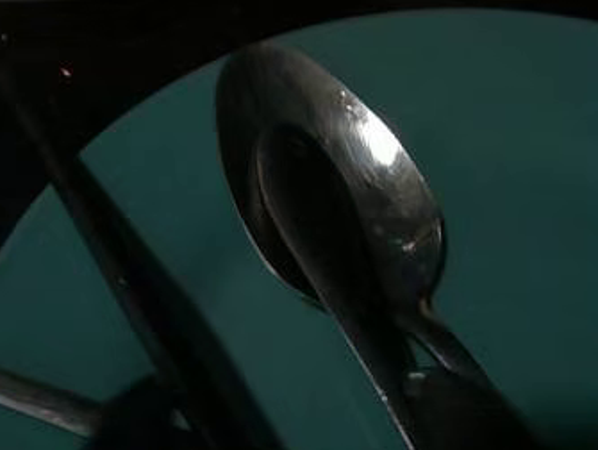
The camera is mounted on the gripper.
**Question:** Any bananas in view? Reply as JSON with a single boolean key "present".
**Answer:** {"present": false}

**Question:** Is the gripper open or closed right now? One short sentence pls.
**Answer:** It's too dark to tell for sure whether the gripper is open or closed.

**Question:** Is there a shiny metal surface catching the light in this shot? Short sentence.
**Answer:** Yes, there's a shiny metal surface with a bright highlight on it.

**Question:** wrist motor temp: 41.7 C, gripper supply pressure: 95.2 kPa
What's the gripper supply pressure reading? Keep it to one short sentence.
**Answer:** The gripper supply pressure is 95.2 kPa.

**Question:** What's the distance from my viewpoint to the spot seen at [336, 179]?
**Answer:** 141mm

